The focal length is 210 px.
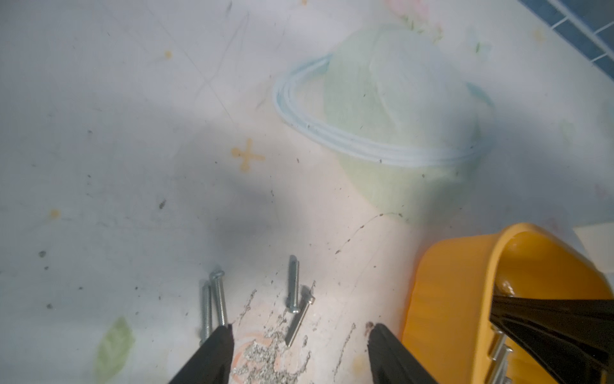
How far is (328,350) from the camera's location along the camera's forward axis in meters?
0.16

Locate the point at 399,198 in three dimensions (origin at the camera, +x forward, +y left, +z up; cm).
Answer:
(19.7, -9.1, 0.6)

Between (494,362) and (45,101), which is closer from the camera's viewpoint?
(45,101)

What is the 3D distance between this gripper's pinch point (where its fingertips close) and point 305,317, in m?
0.07

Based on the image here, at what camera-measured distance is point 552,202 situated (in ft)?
0.93

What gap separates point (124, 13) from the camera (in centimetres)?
14.1

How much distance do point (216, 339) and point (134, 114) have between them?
0.447 feet

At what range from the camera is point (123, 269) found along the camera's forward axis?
125 mm

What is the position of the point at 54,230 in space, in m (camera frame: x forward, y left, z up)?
(0.117, 0.134, -0.012)

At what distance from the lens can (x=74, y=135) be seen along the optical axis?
0.12 metres

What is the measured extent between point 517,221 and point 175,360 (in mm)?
360

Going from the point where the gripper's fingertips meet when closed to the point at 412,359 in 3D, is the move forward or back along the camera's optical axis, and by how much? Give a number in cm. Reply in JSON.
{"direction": "back", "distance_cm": 2.5}

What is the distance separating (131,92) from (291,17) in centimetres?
13.7

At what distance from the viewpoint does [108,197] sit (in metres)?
0.13

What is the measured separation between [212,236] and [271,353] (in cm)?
8.5

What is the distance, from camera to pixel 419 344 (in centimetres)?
15.9

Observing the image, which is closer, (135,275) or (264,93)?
(135,275)

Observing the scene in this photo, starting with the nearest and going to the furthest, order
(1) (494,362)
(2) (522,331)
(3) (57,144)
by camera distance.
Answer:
(3) (57,144) < (2) (522,331) < (1) (494,362)

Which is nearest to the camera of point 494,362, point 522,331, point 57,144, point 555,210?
point 57,144

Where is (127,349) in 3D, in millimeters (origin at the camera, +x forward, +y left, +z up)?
(122, 98, -76)

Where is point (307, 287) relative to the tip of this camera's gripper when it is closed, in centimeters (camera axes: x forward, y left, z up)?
(6.5, -0.5, -0.7)

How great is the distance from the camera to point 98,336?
0.12 meters

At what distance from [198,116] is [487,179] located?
0.984ft

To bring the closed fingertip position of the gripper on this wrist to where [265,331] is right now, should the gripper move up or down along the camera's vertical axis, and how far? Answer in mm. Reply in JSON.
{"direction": "down", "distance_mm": 30}

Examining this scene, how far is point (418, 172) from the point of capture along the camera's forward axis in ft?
0.69

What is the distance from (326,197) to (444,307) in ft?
0.36
